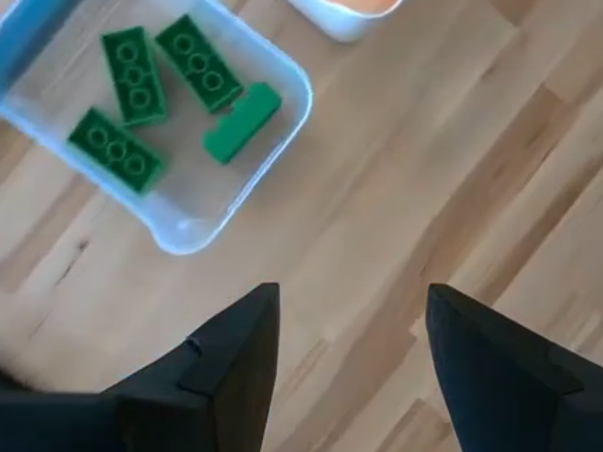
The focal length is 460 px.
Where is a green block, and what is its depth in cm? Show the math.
Pixel: (196, 60)
Opposite edges: (184, 76), (216, 52)
Span in the image = √((216 - 184)² + (76 - 52)²) = 40 px
Physical span ≈ 2.9 cm
Distance = focal length × physical span / span in the image = 460 × 2.9 / 40 = 33.4 cm
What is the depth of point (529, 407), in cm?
6.7
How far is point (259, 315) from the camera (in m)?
0.085
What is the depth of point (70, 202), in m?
0.346
